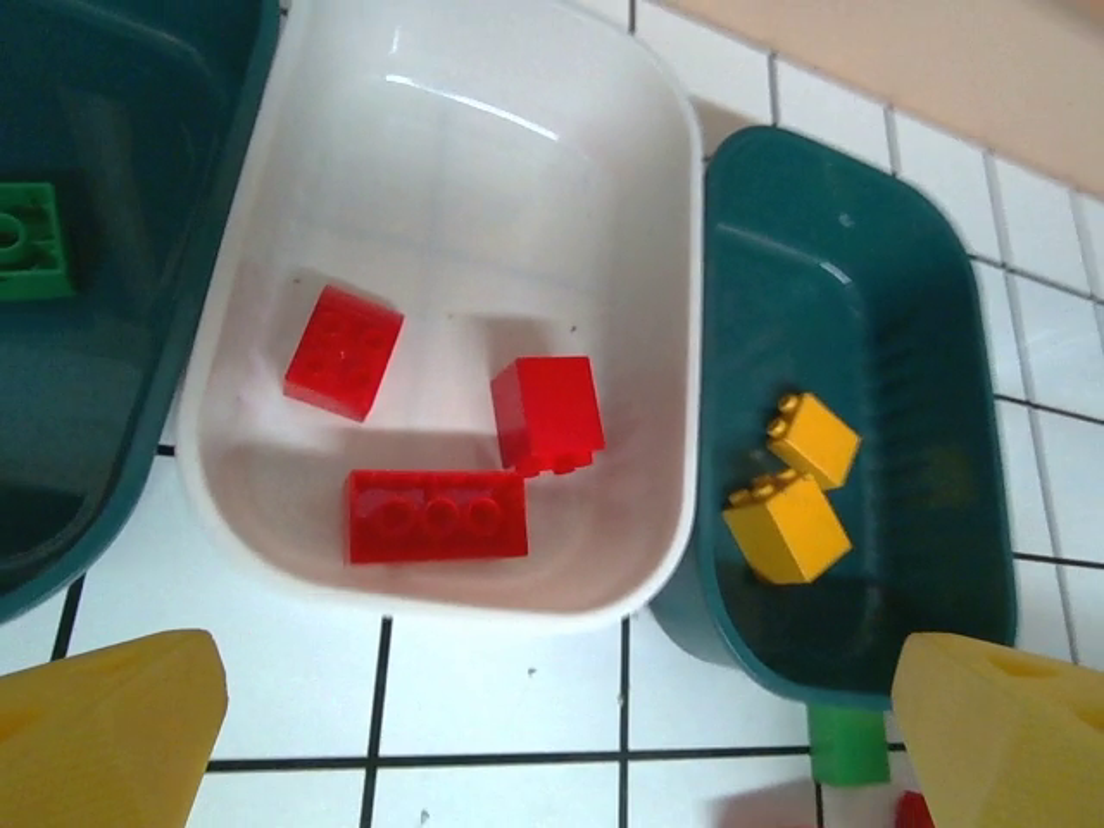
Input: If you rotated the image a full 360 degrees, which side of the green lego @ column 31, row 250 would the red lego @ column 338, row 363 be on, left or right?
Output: right
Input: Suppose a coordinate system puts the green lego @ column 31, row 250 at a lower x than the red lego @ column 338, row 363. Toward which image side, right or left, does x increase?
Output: right
